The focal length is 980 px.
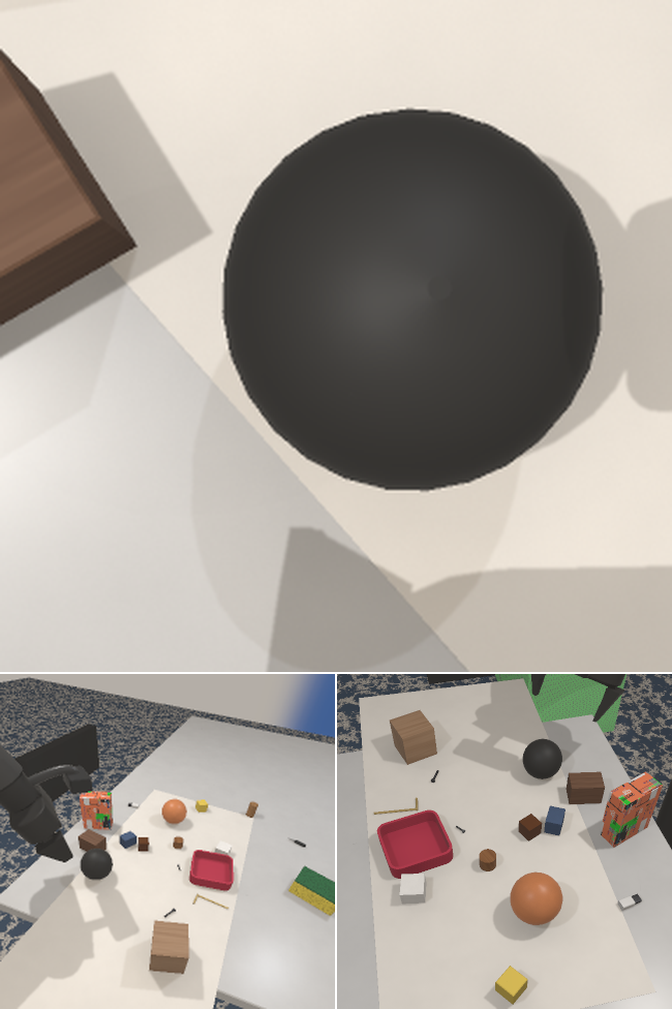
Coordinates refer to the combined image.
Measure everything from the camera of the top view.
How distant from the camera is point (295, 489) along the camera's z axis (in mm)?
207

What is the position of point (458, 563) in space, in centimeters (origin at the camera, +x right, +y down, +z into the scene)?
(2.6, 4.9, 20.7)

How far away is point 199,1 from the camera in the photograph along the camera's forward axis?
0.209 meters

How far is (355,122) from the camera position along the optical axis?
16.3 cm

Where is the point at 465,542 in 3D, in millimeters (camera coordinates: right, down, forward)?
(28, 45, 208)

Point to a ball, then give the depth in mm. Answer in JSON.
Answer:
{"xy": [412, 299], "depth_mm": 142}

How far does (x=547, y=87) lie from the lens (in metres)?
0.212

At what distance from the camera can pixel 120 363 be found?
8.14 inches

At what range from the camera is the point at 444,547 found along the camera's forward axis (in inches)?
8.16

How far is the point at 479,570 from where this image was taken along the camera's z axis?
207 mm

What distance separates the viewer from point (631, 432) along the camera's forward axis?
21.0 centimetres
